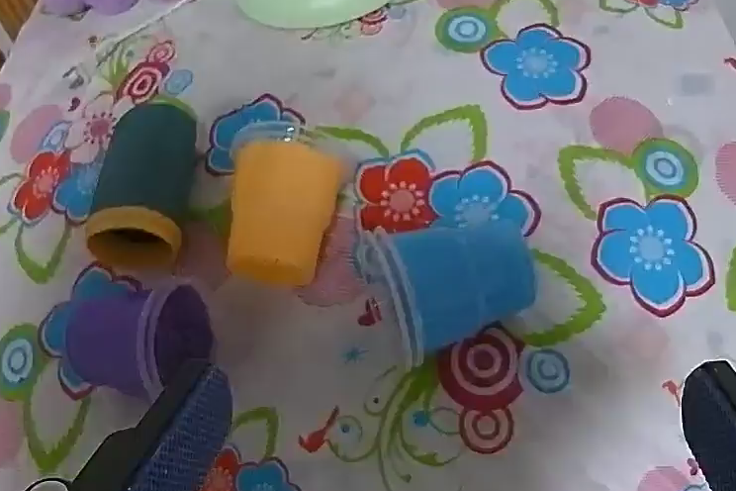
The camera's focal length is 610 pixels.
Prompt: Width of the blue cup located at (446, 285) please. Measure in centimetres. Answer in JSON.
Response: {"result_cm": 5.9}

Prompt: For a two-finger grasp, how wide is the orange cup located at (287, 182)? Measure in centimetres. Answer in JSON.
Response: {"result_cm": 6.2}

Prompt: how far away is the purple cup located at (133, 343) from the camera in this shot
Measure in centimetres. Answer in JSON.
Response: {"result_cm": 28.3}

